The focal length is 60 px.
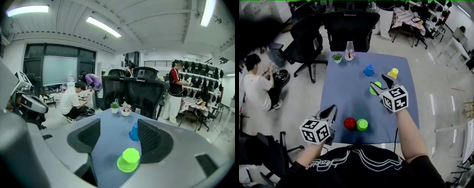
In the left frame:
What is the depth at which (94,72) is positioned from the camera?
321.5 cm

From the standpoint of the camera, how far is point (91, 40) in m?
2.217

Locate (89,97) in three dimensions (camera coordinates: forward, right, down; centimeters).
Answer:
(286.0, -140.6, 16.7)

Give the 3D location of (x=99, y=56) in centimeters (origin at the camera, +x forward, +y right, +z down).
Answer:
(292.7, -101.5, -207.3)

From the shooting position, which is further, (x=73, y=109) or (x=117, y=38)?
(x=117, y=38)

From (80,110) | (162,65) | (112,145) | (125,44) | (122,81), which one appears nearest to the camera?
(112,145)

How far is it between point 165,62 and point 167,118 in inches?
237.55

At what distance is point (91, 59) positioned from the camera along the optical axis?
3001 mm

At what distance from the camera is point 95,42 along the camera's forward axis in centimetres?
236.2

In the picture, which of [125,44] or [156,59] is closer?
[125,44]

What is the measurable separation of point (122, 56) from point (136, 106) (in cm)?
470.3

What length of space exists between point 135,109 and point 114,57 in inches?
157.76

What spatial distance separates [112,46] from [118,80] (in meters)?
3.281

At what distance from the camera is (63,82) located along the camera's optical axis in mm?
2230

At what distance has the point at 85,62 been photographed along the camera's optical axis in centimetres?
274.7

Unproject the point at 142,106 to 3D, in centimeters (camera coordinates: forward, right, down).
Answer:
(69.8, 30.3, 16.3)

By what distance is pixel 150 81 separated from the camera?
0.558 meters

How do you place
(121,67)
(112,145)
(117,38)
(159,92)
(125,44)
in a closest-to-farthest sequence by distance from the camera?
1. (112,145)
2. (159,92)
3. (117,38)
4. (125,44)
5. (121,67)

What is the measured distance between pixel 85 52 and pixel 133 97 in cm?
351.0

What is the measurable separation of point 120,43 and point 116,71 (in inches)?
109.45

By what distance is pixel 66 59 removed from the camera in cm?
204.5

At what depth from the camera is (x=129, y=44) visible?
2.572 m

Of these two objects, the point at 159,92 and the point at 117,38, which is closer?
the point at 159,92
